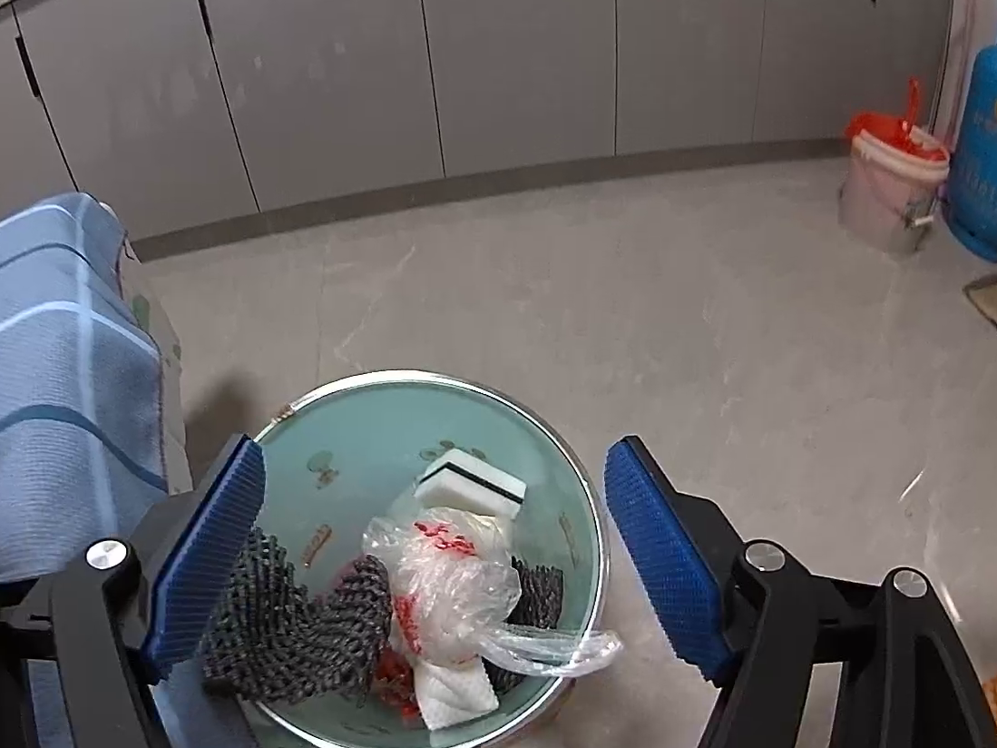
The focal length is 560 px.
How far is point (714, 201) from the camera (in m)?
1.17
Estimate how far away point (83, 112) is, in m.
0.99
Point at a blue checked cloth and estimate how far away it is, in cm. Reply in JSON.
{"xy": [14, 443], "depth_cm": 20.6}
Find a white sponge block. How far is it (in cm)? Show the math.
Location: (457, 480)
Endpoints: (423, 475), (525, 490)
Size in pixels = sqrt((525 - 423)^2 + (490 - 475)^2) = 103 px
Physical size ≈ 6.6 cm
Distance = focal length * physical size / size in pixels = 560 * 6.6 / 103 = 35.9 cm
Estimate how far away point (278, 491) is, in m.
0.33
